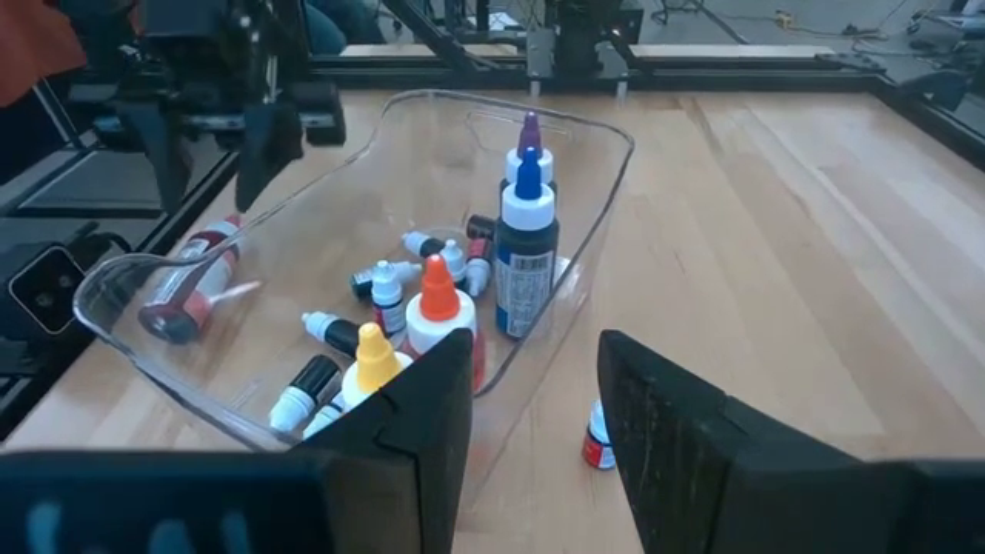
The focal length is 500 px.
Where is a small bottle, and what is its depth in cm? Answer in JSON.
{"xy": [596, 448], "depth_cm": 23.7}
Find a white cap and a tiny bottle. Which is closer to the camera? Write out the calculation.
White cap: at (296, 405), depth ≈ 25.3 cm
Tiny bottle: at (388, 290), depth ≈ 30.8 cm
Comparison: 25.3 < 30.8
Answer: white cap
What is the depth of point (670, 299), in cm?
33.5
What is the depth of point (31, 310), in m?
0.283
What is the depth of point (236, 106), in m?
0.369
